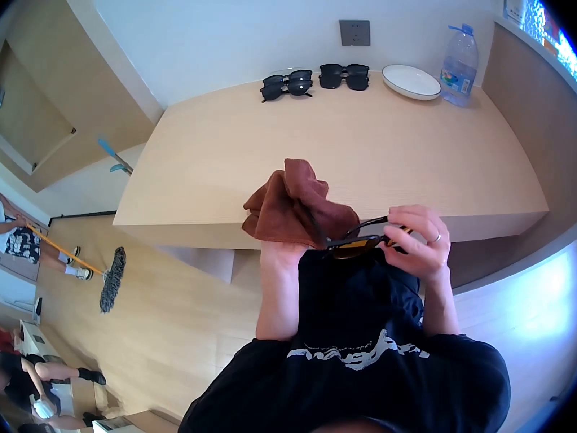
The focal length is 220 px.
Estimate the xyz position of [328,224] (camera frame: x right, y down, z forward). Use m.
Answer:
(0.046, 0.009, 0.253)

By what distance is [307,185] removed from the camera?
24.1 cm

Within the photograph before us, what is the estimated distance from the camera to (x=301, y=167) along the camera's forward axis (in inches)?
9.47

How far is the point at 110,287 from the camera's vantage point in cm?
115.7

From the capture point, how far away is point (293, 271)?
0.301 metres

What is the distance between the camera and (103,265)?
4.344 feet

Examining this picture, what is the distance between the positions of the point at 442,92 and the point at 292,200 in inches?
21.37

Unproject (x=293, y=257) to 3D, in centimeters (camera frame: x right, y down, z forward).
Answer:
(0.7, 5.3, 28.8)

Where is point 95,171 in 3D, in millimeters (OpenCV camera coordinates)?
(-1239, -292, 1008)

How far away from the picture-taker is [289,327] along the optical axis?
34.1 cm

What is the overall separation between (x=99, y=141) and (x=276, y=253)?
32.52 inches

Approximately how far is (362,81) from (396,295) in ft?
1.771

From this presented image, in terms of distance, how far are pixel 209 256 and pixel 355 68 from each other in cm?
83.1

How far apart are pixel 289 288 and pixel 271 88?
1.631 ft

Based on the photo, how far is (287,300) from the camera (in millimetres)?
317

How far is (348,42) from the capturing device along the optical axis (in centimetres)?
44.9

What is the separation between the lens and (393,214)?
0.808 ft
